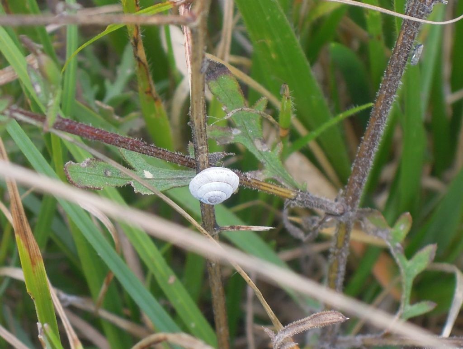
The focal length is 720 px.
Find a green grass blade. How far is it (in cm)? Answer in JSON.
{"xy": [97, 238], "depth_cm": 20.1}
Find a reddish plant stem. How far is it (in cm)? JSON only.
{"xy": [173, 157], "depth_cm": 16.3}
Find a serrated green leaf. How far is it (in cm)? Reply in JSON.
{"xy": [116, 178], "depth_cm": 16.7}
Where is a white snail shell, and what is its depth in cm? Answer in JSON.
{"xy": [214, 185], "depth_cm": 16.1}
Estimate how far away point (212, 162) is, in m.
0.168
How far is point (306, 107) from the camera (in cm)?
23.3
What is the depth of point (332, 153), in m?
0.250
